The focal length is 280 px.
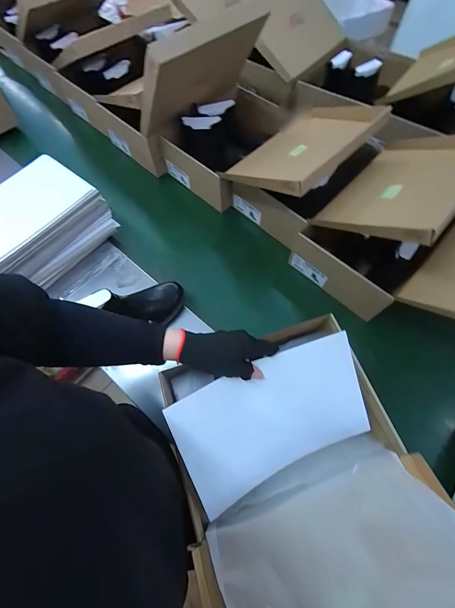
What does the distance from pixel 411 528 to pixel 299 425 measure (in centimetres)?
17.6

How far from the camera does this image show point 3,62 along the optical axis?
115.8 centimetres

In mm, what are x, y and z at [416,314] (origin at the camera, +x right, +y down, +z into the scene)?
(430, 23, 636)

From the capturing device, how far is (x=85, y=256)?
722mm

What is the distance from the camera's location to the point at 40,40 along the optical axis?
1023 millimetres

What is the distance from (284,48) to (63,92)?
2.639 feet

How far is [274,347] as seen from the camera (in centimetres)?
42.3

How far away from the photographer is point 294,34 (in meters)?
0.95

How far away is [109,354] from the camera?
1.241 feet

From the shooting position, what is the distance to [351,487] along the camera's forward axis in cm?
40.8

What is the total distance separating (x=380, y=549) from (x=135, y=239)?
2.582ft

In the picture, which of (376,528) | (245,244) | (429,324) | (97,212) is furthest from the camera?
(245,244)

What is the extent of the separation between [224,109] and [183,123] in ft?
0.41

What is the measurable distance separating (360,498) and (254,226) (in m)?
0.67

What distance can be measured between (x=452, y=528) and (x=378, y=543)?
9.0 cm

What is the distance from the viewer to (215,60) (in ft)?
2.23

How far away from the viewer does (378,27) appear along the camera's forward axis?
56.37 inches

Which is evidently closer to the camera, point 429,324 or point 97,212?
point 429,324

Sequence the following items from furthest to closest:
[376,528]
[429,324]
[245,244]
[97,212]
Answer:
[245,244]
[97,212]
[429,324]
[376,528]

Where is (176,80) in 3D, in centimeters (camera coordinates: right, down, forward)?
(-12.8, -55.7, 69.7)

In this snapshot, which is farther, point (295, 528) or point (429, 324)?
point (429, 324)

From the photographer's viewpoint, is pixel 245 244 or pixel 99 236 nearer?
pixel 99 236

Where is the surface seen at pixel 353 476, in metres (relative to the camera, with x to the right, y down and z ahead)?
(0.188, 0.257, 0.417)
